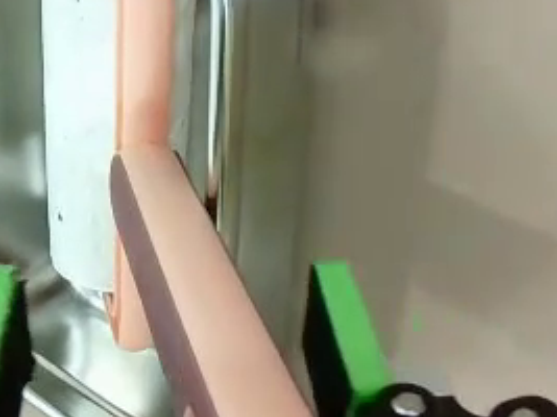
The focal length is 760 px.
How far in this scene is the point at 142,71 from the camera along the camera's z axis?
0.561ft

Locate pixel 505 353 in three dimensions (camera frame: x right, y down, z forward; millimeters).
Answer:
(65, 42, 208)

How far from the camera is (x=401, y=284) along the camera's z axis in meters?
0.22

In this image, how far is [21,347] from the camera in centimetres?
12.8

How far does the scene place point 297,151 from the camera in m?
0.22

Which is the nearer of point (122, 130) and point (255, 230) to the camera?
point (122, 130)

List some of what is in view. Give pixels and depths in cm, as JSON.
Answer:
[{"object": "roller", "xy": [80, 119], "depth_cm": 20.5}, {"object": "handle", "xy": [209, 370], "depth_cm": 12.1}]

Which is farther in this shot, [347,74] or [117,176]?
[347,74]

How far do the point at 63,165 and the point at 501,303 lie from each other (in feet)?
0.43

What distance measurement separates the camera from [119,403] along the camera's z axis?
0.26m

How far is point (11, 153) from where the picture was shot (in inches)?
10.52

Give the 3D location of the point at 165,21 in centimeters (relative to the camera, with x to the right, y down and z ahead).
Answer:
(-2.6, -4.3, 16.8)

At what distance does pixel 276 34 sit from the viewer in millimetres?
184

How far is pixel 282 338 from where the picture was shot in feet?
0.81

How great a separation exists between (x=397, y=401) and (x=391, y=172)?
10.5 cm

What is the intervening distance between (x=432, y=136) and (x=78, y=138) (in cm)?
9.9

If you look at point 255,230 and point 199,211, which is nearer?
point 199,211
